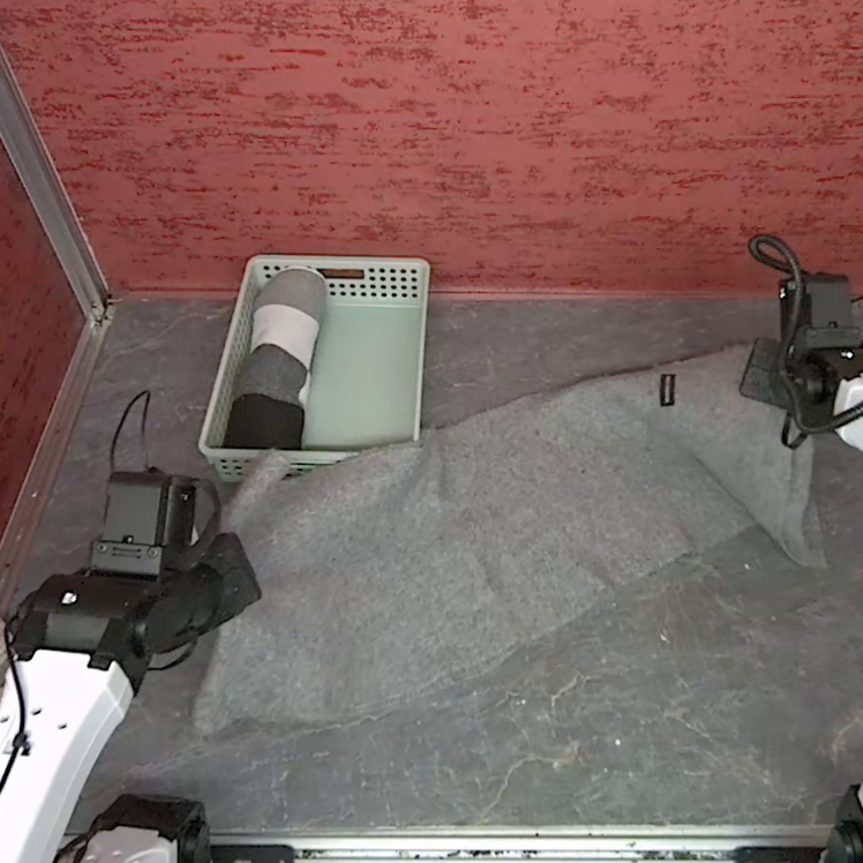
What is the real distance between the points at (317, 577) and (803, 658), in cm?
53.0
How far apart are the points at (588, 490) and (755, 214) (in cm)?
45.8
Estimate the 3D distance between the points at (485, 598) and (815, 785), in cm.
37.1
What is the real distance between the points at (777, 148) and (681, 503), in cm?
46.9
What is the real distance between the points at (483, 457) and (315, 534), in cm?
25.3
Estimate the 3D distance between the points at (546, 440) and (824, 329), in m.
0.400
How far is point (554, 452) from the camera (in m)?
1.058
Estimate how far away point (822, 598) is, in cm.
94.3
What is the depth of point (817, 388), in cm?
70.4
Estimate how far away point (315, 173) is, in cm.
109.2
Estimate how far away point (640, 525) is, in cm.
98.6
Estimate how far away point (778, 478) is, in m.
0.944
